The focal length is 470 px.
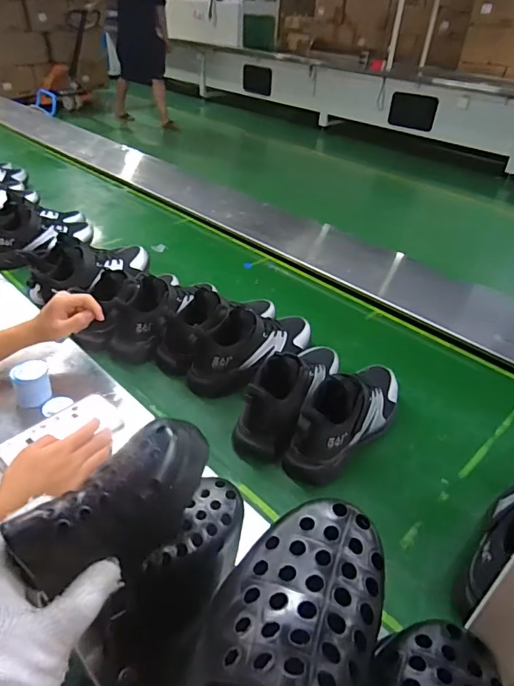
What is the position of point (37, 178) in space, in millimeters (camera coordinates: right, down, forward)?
(-827, -620, 1757)

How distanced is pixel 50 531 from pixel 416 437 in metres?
0.578

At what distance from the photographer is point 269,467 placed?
678 millimetres

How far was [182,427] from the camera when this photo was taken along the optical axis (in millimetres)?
385

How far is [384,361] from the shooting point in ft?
3.027

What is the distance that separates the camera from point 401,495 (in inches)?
25.57

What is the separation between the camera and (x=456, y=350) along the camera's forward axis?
0.928 m

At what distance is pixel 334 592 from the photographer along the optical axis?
0.865ft

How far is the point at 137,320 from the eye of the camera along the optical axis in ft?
2.711

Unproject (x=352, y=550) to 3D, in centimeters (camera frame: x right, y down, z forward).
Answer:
(5.9, 12.8, 28.7)

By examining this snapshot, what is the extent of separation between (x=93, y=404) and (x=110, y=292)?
24.5 cm

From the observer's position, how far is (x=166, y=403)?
0.778m

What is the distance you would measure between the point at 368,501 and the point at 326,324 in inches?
18.38

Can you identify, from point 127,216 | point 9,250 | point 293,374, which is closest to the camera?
point 293,374

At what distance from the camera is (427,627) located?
29.6 centimetres

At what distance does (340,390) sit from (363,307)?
0.447 m

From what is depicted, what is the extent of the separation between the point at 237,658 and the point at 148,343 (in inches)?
26.21

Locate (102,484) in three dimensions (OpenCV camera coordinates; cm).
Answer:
(-11.3, 10.4, 34.2)

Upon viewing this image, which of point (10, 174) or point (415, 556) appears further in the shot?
point (10, 174)

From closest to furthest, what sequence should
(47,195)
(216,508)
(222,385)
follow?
(216,508) < (222,385) < (47,195)

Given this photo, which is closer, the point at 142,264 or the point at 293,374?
the point at 293,374

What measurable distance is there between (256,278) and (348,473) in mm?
600

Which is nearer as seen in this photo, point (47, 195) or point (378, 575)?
point (378, 575)
